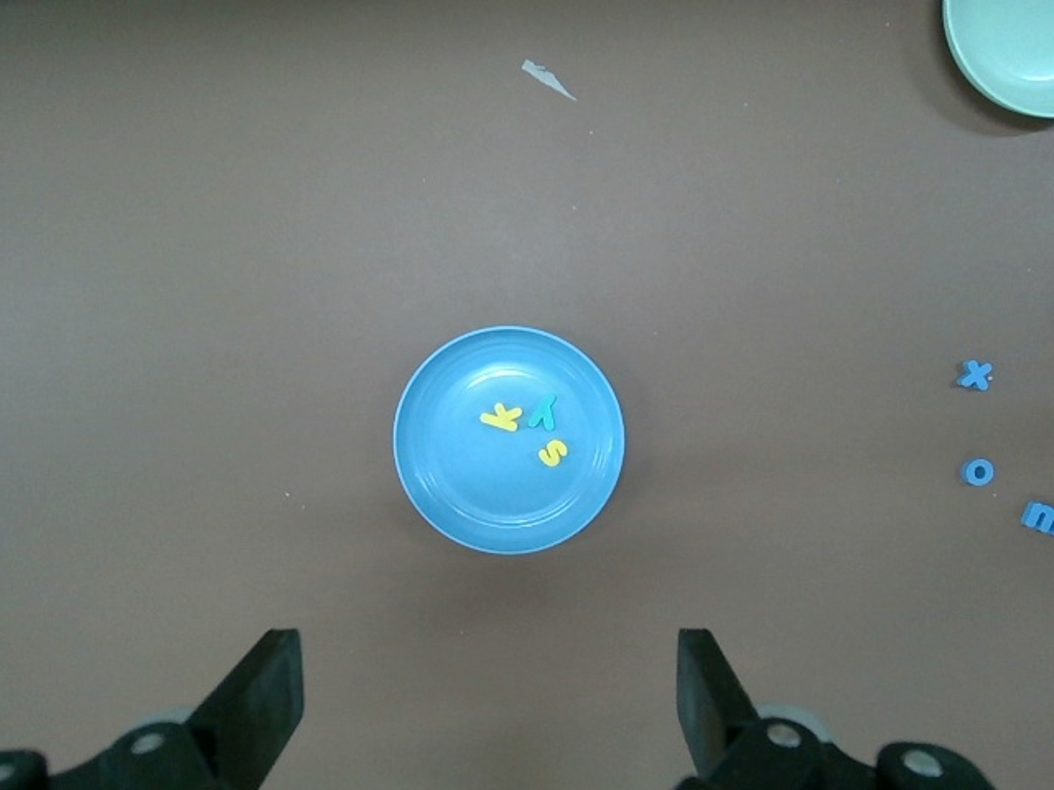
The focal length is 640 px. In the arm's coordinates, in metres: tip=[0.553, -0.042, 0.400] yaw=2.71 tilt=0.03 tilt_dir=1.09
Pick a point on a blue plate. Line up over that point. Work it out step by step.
Blue plate: at (511, 481)
Where the gripper would land: (521, 419)
Error right in the image ~ -0.010 m
Error up in the image ~ -0.055 m
Image right, in the arm's axes = (cos(yaw), sin(yaw)) = (cos(2.71), sin(2.71)) = (-0.908, 0.418)
Image up, in the arm's axes = (-sin(yaw), cos(yaw)) = (-0.418, -0.908)
Move = error right * image right + error up * image up = -0.010 * (-0.908, 0.418) + (-0.055) * (-0.418, -0.908) = (0.032, 0.046) m
Goal = tip + move = (0.553, -0.042) + (0.032, 0.046) = (0.585, 0.004) m
Distance to move = sqrt(0.032**2 + 0.046**2) = 0.056 m
Already lined up (within 0.02 m)? 0.056 >= 0.02, so no
